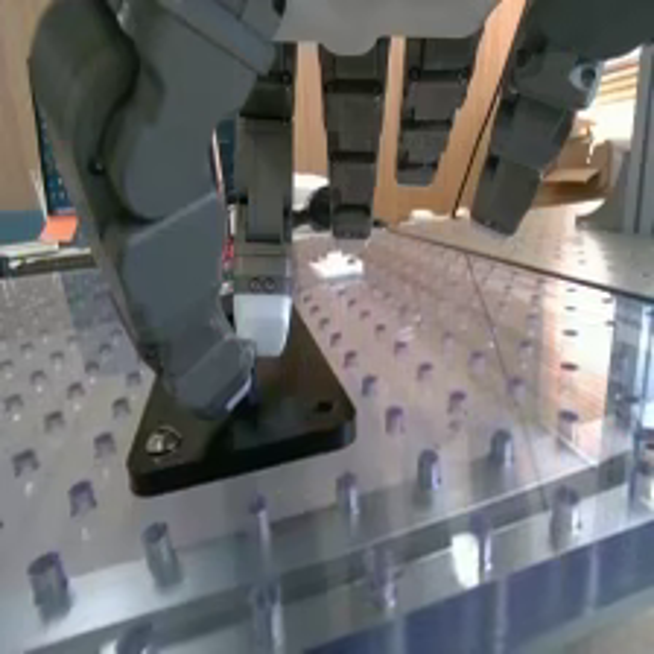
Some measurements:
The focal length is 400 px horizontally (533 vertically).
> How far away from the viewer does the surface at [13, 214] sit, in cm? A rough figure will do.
Maybe 224 centimeters.
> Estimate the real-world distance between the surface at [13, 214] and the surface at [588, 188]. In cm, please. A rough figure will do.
Straight line: 351 centimeters.
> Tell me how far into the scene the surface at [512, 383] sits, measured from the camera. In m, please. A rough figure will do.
Close to 0.15 meters.
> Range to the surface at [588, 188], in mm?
About 2610 millimeters.
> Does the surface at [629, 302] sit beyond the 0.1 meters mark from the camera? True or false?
true
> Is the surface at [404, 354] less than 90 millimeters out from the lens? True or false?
false
